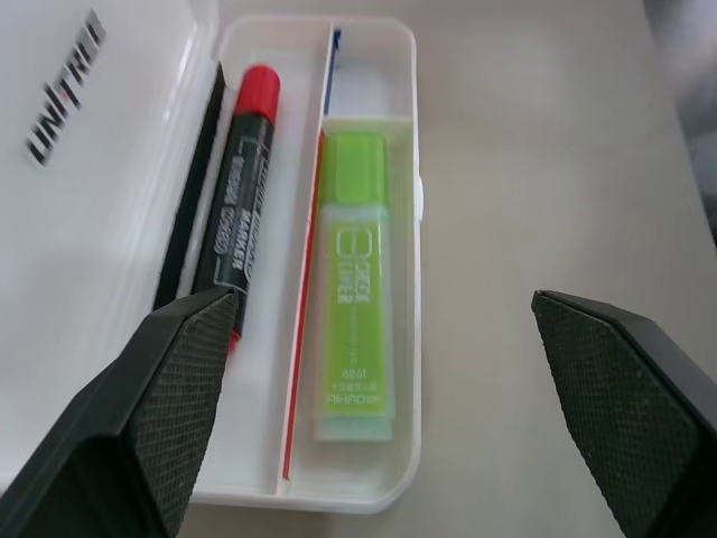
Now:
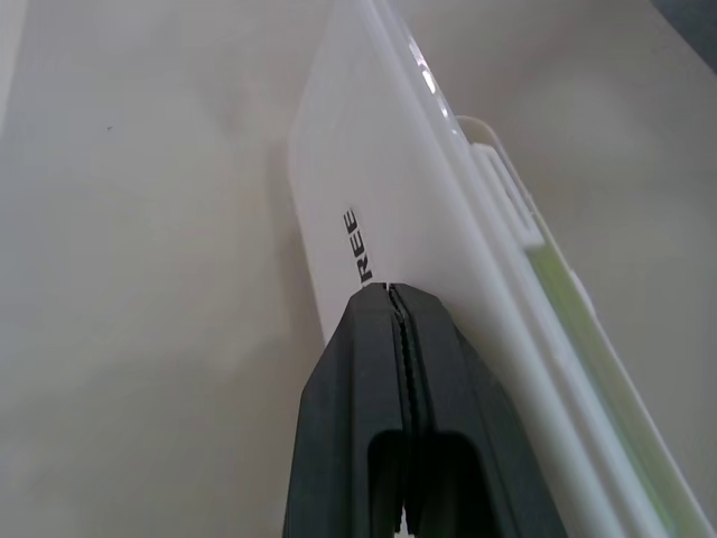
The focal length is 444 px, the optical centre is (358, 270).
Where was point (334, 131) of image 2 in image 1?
out of view
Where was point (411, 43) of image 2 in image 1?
out of view
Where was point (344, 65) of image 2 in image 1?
out of view
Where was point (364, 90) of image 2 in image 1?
out of view
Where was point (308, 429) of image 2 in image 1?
on the gripper
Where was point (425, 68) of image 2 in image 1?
out of view
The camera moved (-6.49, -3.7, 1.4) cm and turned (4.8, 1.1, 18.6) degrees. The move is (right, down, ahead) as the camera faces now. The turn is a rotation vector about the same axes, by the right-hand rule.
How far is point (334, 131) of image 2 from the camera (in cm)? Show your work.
In image 1: out of view, so can't triangulate
Depth by eye ≈ 13.9 cm
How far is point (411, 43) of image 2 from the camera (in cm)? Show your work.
In image 1: out of view, so can't triangulate
Depth by eye ≈ 11.5 cm
